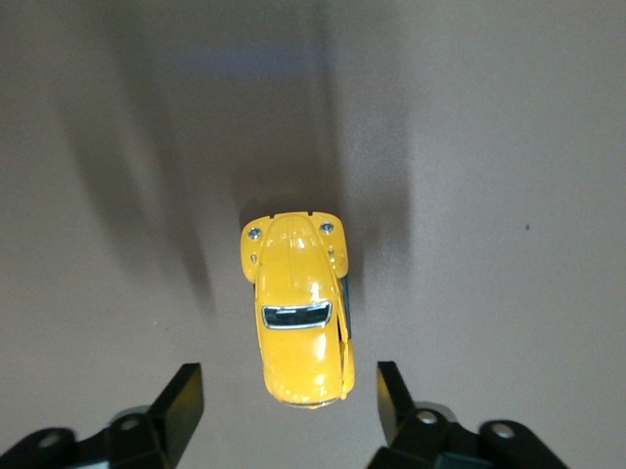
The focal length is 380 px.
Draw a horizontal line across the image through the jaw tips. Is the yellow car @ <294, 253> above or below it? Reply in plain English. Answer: In the image, the yellow car @ <294, 253> is above the jaw tips.
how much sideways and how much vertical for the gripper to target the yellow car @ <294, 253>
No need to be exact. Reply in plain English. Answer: To point right at the yellow car @ <294, 253>, I need to shift 0 cm right and 6 cm up.
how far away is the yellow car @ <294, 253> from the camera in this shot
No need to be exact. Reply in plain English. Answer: From the viewpoint of this photo, the yellow car @ <294, 253> is 14 cm away.
